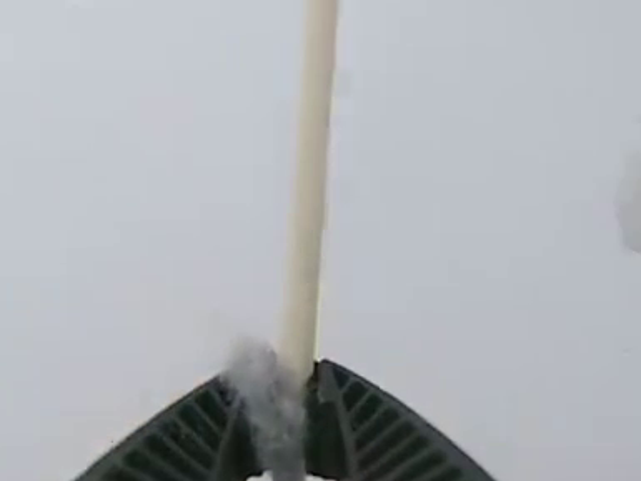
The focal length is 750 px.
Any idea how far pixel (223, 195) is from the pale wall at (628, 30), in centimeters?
24.4
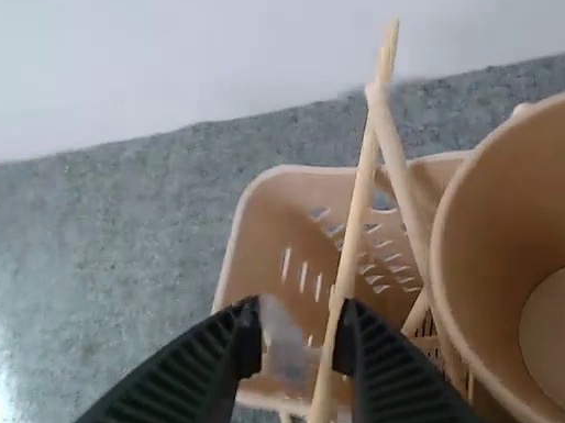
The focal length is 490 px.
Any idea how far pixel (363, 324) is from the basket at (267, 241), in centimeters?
7.8
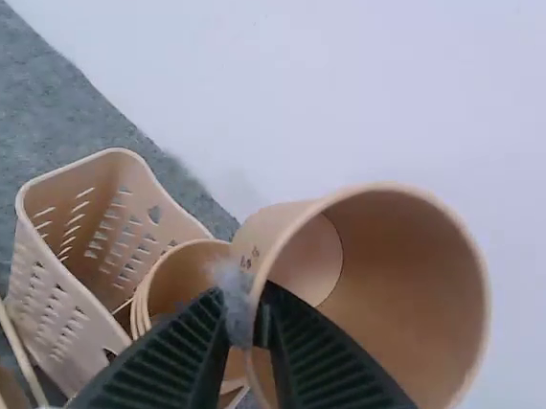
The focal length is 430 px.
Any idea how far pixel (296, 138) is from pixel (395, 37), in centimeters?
12.0
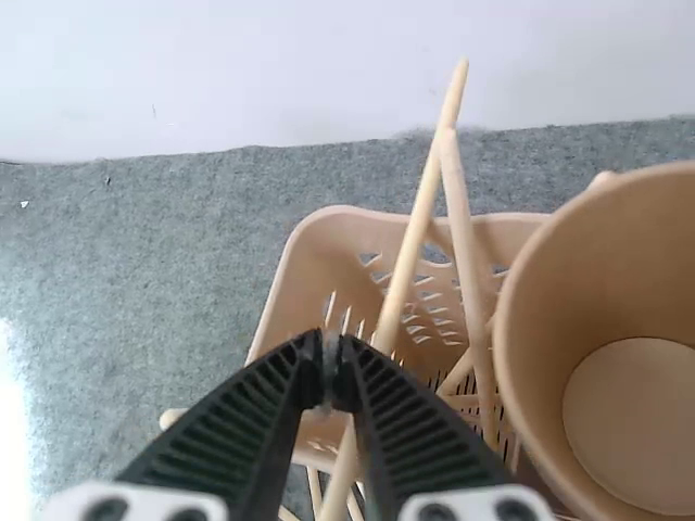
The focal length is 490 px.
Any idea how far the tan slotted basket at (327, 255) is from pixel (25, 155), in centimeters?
45.4
